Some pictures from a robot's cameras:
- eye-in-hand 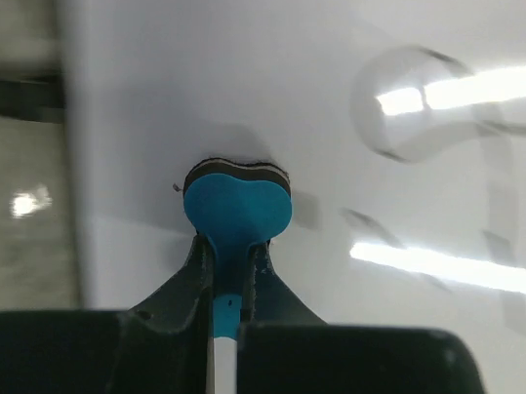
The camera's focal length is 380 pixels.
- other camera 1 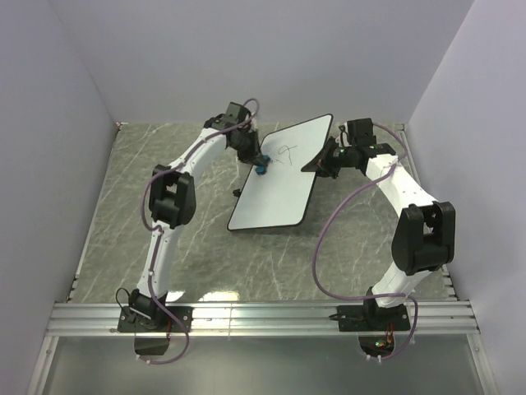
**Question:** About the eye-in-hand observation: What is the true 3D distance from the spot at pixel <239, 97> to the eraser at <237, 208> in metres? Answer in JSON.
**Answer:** {"result_m": 0.043}

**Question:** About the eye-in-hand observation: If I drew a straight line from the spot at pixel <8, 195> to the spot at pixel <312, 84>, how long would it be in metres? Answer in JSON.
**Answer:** {"result_m": 0.133}

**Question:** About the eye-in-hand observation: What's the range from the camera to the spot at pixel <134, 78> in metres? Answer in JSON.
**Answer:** {"result_m": 0.139}

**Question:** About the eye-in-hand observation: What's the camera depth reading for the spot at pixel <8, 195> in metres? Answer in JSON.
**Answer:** {"result_m": 0.157}

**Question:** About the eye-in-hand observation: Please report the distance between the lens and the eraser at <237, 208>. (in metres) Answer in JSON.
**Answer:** {"result_m": 0.124}

